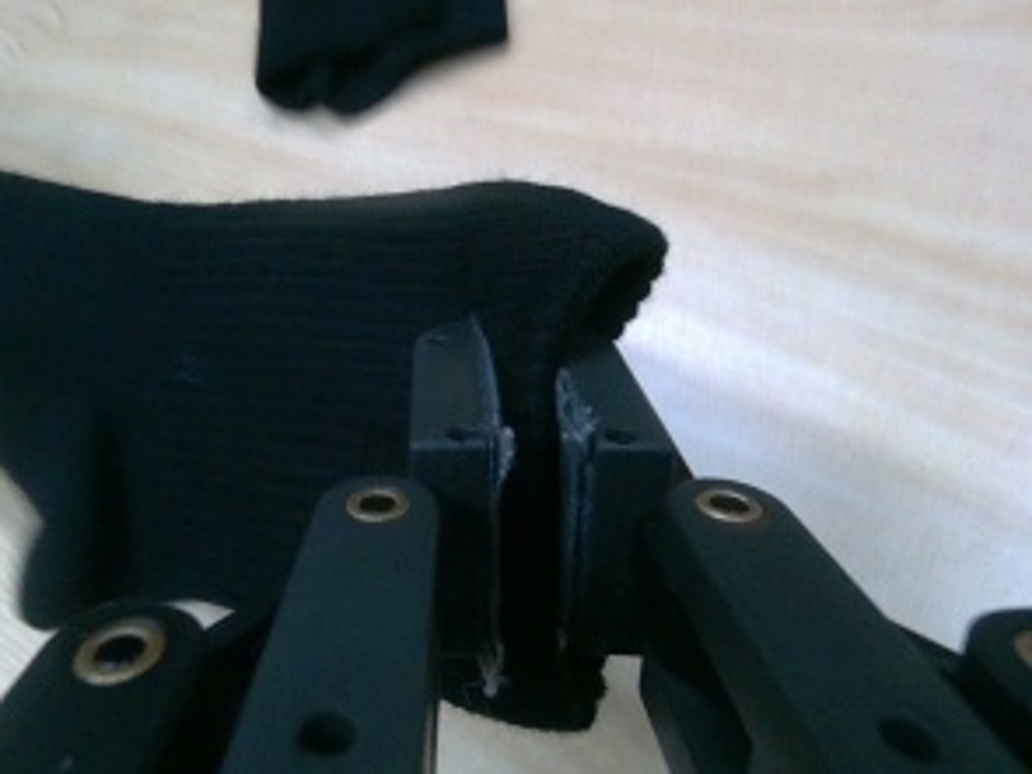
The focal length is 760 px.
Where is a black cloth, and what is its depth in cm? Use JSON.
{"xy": [379, 1], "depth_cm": 28.9}
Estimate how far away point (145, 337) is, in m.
0.141
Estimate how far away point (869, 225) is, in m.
0.204
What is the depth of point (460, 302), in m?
0.102
